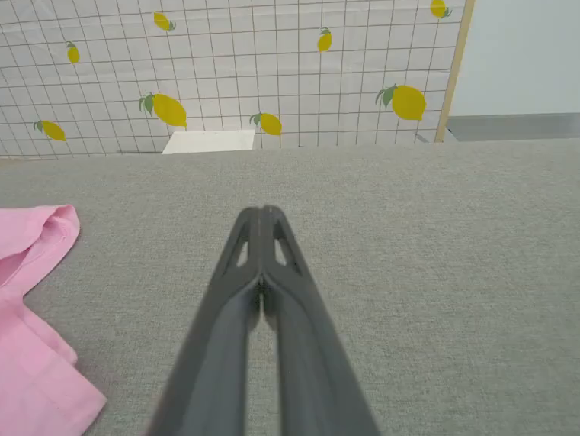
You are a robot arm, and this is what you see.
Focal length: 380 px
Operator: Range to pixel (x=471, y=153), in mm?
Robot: Estimated at 411 mm.
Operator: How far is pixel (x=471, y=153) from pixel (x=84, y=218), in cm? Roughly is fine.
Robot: 39 cm or so.
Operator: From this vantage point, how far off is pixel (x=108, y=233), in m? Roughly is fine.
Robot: Maybe 0.31 m.
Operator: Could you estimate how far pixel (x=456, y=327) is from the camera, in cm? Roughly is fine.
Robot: Estimated at 25 cm.
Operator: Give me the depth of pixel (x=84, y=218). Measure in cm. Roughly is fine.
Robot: 33 cm from the camera.
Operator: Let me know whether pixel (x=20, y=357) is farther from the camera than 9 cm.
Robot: Yes
